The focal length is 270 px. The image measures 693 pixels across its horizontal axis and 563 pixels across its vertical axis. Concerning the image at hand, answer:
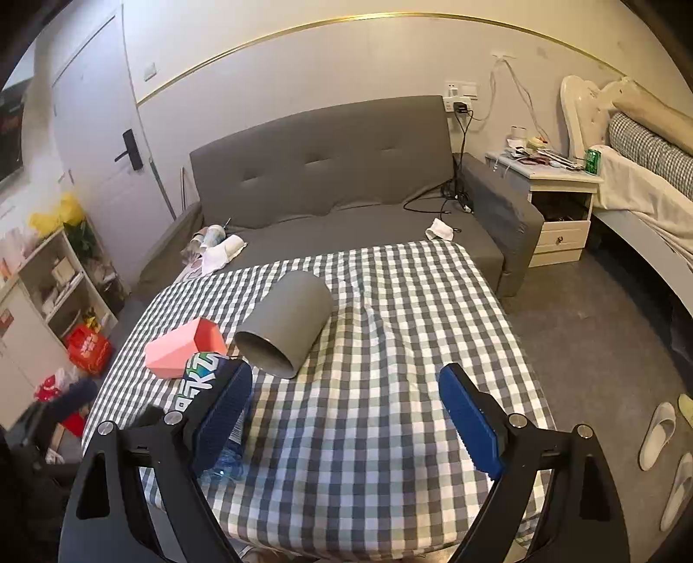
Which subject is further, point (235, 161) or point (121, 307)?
point (121, 307)

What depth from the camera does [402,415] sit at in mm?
205

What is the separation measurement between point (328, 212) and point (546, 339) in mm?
987

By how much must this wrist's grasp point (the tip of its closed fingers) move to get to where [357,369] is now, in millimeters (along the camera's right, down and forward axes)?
(10, 41, 127)

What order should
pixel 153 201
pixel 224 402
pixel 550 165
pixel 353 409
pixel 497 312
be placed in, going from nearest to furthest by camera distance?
pixel 224 402, pixel 353 409, pixel 497 312, pixel 550 165, pixel 153 201

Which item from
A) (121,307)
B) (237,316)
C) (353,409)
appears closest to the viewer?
(353,409)

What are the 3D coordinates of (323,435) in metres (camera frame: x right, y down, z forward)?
(-0.020, 0.124, 0.205)

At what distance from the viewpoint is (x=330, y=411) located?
223 millimetres

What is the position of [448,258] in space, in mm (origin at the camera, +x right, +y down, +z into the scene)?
(147, -46, 366)

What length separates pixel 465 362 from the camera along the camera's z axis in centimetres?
23.5

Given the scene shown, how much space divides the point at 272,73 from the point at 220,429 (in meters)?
1.273

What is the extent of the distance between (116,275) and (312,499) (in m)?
2.244

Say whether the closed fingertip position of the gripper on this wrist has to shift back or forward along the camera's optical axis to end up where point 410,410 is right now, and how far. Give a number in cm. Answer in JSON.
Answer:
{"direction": "forward", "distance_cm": 7.9}

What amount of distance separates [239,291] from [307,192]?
2.542ft

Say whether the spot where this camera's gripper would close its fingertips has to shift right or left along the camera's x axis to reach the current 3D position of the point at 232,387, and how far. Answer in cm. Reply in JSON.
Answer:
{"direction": "left", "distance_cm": 4.3}

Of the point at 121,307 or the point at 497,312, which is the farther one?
the point at 121,307

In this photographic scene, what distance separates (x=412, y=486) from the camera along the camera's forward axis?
157 mm

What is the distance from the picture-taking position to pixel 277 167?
3.329ft

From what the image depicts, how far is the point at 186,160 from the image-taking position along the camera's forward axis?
1063 millimetres

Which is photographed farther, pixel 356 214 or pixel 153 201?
pixel 153 201

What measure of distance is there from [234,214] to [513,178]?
1.225m

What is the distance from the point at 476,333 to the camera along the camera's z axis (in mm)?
258

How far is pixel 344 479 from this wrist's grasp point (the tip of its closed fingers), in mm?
119

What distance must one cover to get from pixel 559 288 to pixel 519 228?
531 millimetres

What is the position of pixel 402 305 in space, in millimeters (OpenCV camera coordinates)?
(66, 18, 312)

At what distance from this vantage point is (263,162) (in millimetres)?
1005

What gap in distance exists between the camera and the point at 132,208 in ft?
3.954
